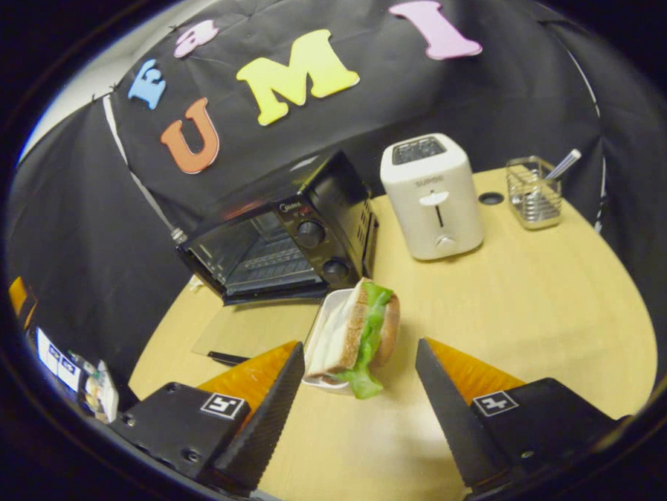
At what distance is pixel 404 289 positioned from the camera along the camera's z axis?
0.35 meters

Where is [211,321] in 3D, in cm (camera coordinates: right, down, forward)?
(-30.8, 20.0, 51.7)

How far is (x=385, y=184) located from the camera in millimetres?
307

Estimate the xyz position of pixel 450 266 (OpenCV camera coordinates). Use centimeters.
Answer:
(18.3, 2.8, 34.3)

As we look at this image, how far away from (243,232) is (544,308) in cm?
61.3

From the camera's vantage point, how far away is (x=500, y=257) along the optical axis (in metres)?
0.30

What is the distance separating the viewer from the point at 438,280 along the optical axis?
0.33m

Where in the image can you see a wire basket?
(533, 192)

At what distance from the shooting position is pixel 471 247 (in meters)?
0.33

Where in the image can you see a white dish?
(336, 301)

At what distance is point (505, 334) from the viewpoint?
20.9 cm

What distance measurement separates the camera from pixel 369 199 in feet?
1.66

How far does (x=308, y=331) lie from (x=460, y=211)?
0.30 metres

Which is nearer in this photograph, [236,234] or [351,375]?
[351,375]

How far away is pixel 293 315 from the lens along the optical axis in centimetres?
40.8

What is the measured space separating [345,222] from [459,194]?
16.7 cm

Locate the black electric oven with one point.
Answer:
(289,234)

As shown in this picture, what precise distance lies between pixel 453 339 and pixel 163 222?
1251 mm

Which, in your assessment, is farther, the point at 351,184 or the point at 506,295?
the point at 351,184

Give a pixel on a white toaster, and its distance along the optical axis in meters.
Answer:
(432, 193), 0.283 meters

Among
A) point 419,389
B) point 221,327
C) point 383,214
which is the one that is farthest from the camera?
point 383,214
